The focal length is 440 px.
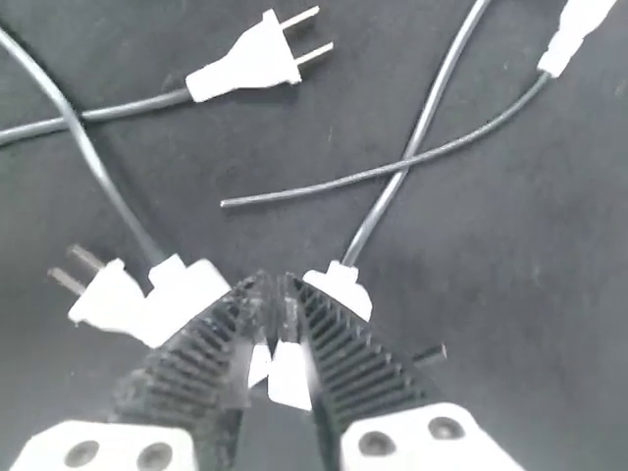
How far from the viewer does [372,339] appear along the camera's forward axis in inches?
4.02

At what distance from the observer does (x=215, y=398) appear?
0.09 metres

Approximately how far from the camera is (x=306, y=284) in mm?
126

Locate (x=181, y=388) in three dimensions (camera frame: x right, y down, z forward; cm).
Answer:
(-2.5, 3.1, 8.7)

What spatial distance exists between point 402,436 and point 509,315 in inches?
5.71

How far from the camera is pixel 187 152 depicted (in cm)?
17.2

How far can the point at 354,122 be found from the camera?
17.4cm

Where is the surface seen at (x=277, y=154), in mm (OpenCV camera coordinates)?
(-12, -29, 175)

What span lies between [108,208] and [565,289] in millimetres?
197

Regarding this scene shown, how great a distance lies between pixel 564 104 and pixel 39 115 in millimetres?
202

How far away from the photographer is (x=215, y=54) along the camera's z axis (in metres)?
0.16

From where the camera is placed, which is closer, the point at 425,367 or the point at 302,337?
the point at 302,337

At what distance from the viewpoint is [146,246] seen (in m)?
0.18

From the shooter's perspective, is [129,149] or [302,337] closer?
[302,337]

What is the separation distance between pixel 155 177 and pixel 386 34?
4.05 inches

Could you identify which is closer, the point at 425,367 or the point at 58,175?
the point at 58,175

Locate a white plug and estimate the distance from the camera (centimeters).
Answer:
(286,377), 18.1 centimeters

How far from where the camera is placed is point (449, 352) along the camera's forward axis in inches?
7.94
